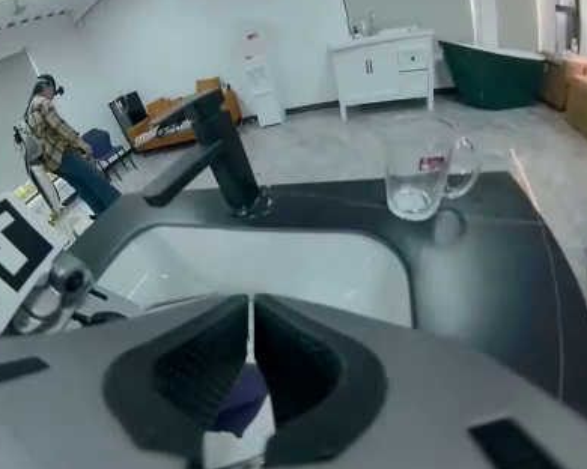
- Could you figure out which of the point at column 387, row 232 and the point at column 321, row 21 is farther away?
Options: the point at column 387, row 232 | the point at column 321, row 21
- the point at column 321, row 21
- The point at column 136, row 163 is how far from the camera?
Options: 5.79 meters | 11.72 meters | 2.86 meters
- 2.86 meters
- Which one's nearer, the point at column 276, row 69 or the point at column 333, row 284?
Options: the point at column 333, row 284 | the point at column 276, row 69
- the point at column 333, row 284
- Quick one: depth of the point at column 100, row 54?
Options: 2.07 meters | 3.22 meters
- 2.07 meters
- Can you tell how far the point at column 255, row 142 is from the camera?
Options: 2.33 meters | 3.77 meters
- 2.33 meters
